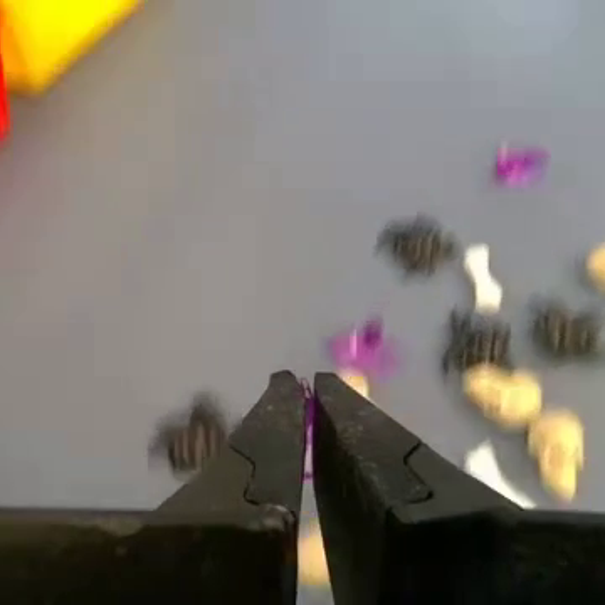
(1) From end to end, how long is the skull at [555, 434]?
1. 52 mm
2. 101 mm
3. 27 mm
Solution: 3
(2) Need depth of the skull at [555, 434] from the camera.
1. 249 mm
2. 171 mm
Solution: 2
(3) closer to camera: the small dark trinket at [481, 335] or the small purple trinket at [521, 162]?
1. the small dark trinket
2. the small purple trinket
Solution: 1
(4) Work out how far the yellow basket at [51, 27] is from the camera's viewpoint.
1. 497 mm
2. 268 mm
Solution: 2
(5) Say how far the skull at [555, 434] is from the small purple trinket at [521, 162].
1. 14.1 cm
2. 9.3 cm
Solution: 1
